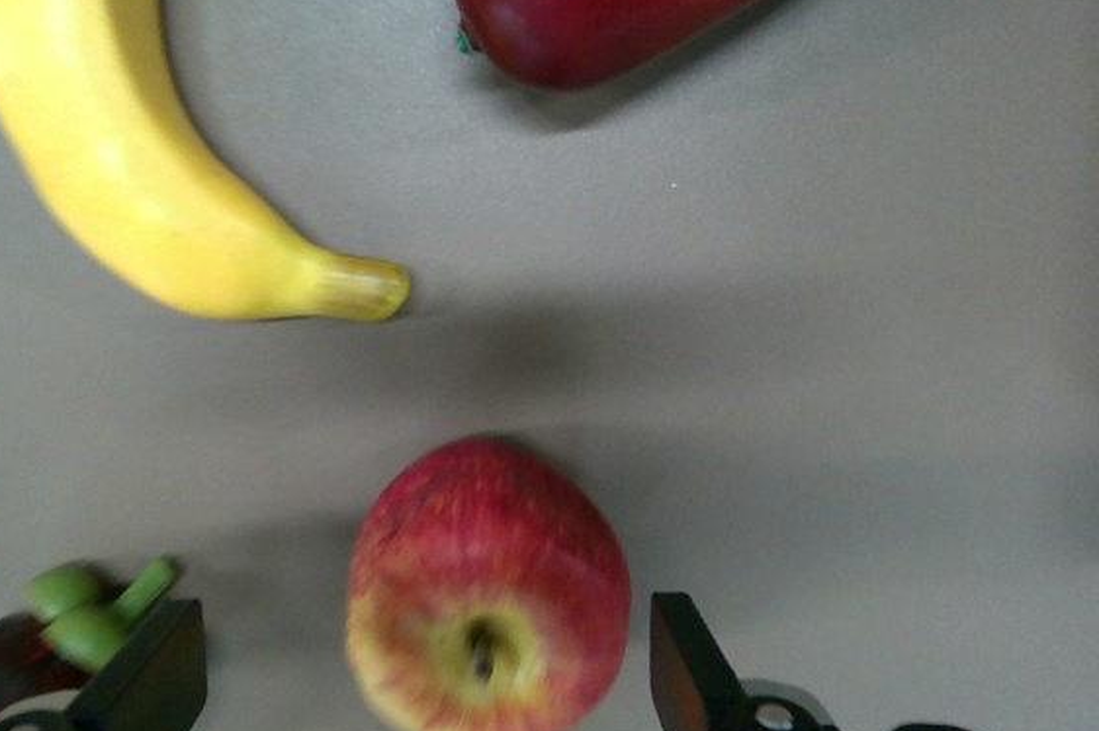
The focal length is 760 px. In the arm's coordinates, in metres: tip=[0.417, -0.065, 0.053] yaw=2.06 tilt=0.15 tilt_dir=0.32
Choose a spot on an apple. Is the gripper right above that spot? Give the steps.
Apple: at (487, 597)
Spot straight below the gripper: (436, 577)
Offset right in the image ≈ 0.012 m
Offset up in the image ≈ -0.005 m
Image right, in the arm's axes = (cos(yaw), sin(yaw)) = (cos(2.06), sin(2.06)) = (-0.470, 0.883)
Image up, in the arm's axes = (-sin(yaw), cos(yaw)) = (-0.883, -0.470)
Move = offset right × image right + offset up × image up = 0.012 × (-0.470, 0.883) + (-0.005) × (-0.883, -0.470) = (-0.001, 0.013) m
Goal = tip + move = (0.417, -0.065) + (-0.001, 0.013) = (0.416, -0.052) m
Distance to move = √((-0.001)² + 0.013²) = 0.013 m
Lined up (within 0.02 m)? 0.013 < 0.02, so yes
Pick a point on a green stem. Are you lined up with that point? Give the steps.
Green stem: at (90, 636)
Spot straight below the gripper: (436, 577)
Offset right in the image ≈ -0.099 m
Offset up in the image ≈ -0.030 m
Image right, in the arm's axes = (cos(yaw), sin(yaw)) = (cos(2.06), sin(2.06)) = (-0.470, 0.883)
Image up, in the arm's axes = (-sin(yaw), cos(yaw)) = (-0.883, -0.470)
Move = offset right × image right + offset up × image up = -0.099 × (-0.470, 0.883) + (-0.030) × (-0.883, -0.470) = (0.073, -0.073) m
Goal = tip + move = (0.417, -0.065) + (0.073, -0.073) = (0.490, -0.138) m
Distance to move = √(0.073² + (-0.073)²) = 0.103 m
Lined up (within 0.02 m)? 0.103 ≥ 0.02, so no
